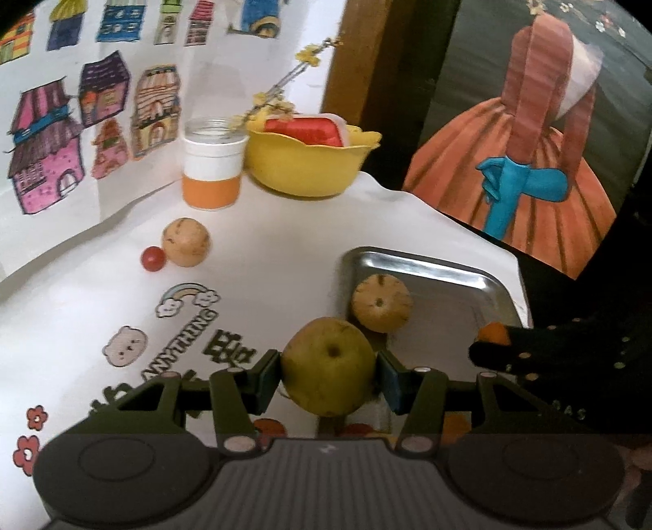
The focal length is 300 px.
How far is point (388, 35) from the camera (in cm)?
41.0
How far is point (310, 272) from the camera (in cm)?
31.2
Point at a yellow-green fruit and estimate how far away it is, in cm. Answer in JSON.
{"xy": [329, 359], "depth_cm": 13.1}
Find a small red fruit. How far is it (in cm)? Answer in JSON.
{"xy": [153, 260], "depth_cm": 25.0}
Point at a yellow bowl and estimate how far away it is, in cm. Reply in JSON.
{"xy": [288, 166], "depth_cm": 37.1}
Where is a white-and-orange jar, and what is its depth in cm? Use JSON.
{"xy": [214, 148], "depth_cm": 30.1}
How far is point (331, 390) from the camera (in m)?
0.126
